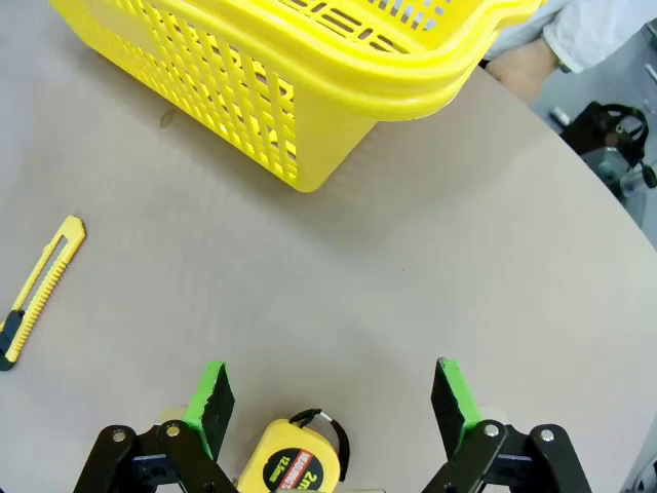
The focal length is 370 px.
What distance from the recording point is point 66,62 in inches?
10.30

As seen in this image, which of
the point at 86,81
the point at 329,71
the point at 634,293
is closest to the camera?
the point at 329,71

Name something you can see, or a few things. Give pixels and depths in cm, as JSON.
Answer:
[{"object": "round yellow-and-black tape measure", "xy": [291, 466], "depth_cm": 21.1}]

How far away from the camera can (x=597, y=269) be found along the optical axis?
0.295 meters

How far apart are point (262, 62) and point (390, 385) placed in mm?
224

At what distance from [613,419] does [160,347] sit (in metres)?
0.417

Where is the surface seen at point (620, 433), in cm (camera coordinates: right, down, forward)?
(30.4, 18.6, 27.0)

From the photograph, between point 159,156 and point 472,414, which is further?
point 159,156

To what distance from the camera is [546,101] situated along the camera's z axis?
5.024 ft

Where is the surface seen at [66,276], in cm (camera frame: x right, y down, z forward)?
(-19.6, 1.6, 23.1)

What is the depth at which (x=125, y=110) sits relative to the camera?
261mm

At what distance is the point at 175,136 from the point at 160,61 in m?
0.092

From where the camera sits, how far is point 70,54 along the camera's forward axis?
0.263 meters

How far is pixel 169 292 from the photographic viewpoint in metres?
0.241

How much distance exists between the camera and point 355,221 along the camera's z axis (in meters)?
0.269

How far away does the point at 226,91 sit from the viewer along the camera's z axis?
162 millimetres

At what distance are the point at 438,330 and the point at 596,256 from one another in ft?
0.628
